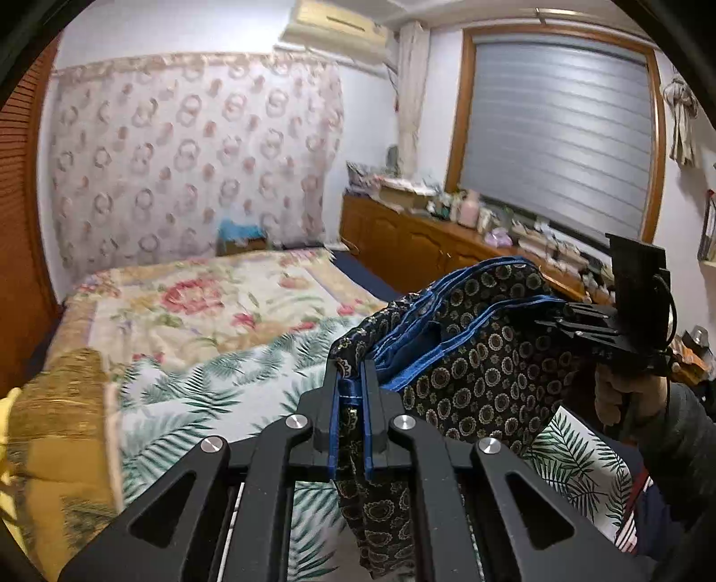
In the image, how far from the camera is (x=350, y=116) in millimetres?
1903

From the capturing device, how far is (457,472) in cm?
6.2

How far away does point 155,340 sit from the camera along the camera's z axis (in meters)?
0.680

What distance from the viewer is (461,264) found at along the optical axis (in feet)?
4.732

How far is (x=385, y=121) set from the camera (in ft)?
6.799

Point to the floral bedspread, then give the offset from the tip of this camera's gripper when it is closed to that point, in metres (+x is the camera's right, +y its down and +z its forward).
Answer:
[201, 305], offset (-0.544, -0.021, 0.775)

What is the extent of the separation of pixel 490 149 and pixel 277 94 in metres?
1.549

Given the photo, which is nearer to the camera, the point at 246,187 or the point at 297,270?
the point at 297,270

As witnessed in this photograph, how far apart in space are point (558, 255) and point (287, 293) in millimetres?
1475

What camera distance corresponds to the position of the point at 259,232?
1.851m

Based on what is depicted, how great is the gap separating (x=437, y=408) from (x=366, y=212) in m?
2.034

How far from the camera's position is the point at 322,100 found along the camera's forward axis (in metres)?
1.700

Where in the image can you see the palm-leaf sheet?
[215, 393]

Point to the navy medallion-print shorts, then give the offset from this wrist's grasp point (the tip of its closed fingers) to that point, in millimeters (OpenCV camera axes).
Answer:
[475,358], offset (90, 6, 52)

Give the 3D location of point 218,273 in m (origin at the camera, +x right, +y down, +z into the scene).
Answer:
(-0.594, -0.124, 1.135)

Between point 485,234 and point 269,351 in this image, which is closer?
point 269,351

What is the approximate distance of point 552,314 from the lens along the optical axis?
0.633 feet

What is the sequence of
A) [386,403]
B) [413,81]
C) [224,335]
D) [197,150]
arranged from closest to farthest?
[386,403]
[224,335]
[197,150]
[413,81]

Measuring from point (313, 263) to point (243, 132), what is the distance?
1.142 metres

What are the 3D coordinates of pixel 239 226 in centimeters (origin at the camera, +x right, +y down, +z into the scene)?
(-79.6, -53.3, 181.8)
